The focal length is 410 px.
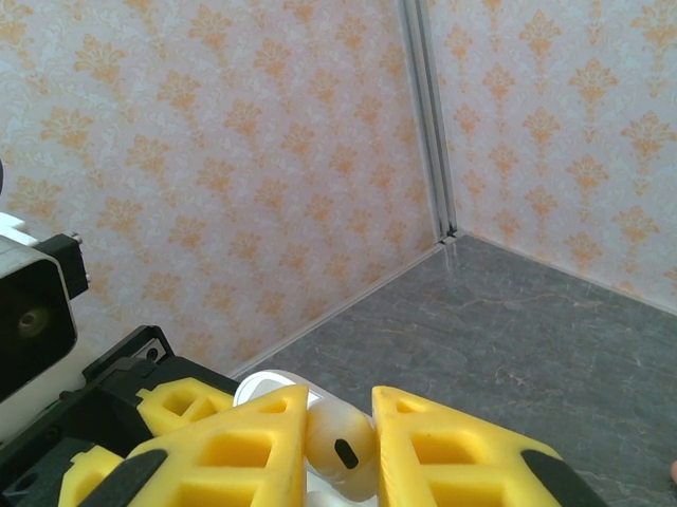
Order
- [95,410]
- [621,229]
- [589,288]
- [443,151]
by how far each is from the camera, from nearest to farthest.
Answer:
1. [95,410]
2. [621,229]
3. [589,288]
4. [443,151]

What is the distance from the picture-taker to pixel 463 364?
553mm

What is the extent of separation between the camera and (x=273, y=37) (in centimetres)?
59.8

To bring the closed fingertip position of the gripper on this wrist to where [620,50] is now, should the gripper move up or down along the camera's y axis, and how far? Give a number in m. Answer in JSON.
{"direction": "up", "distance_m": 0.268}

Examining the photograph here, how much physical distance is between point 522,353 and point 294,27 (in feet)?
1.85

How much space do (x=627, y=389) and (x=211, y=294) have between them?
58.3 cm

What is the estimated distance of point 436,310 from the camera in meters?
0.66

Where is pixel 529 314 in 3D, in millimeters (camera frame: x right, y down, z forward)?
(271, 93, 599)

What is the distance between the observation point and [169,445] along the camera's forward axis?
2.56 inches

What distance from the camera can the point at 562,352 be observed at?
529 mm

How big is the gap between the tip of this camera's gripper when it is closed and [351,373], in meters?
0.52

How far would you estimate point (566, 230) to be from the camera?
25.55 inches

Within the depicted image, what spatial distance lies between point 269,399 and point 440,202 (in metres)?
0.81

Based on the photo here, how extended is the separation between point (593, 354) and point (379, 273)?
1.384ft

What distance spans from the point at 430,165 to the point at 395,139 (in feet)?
0.31

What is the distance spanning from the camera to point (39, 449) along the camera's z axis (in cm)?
14.2

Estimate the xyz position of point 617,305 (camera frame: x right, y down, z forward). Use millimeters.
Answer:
(382, 78, 570)

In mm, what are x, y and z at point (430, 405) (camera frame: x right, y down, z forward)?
(17, 30, 80)

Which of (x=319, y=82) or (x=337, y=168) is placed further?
(x=337, y=168)

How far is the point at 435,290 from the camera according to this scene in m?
0.70

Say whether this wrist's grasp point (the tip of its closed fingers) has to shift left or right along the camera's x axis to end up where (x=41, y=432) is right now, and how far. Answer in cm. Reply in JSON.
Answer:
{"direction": "left", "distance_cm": 10.7}

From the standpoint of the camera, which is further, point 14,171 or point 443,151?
point 443,151

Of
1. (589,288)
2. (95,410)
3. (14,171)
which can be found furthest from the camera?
(589,288)

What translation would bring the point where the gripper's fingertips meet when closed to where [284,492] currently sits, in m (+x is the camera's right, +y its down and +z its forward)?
(-0.008, -0.003, -0.039)

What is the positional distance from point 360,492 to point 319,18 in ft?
2.21

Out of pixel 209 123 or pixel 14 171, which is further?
pixel 209 123

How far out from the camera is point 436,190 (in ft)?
2.75
